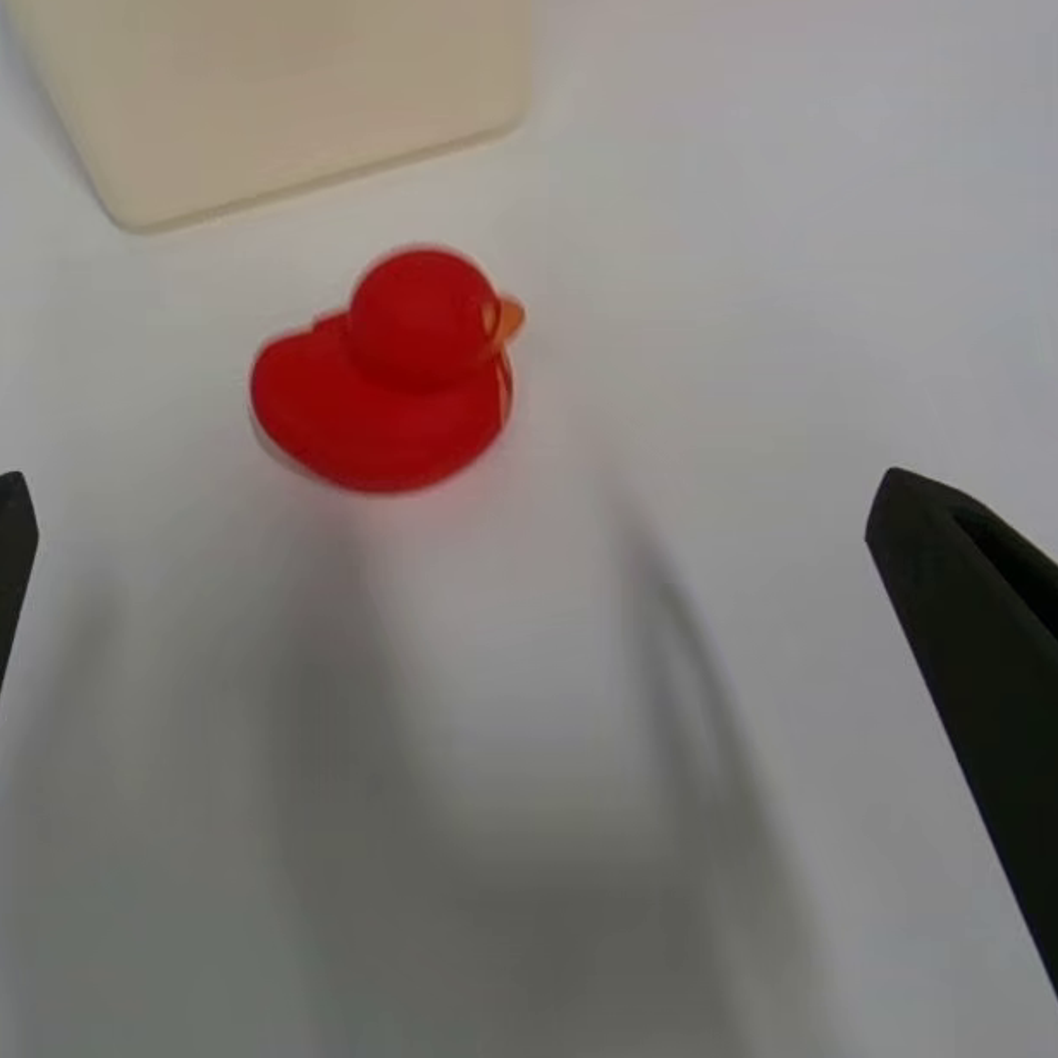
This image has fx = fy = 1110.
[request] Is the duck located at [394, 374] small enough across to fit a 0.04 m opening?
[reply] No
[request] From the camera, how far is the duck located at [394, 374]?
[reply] Seen from the camera, the duck located at [394, 374] lies at a depth of 21.0 cm.
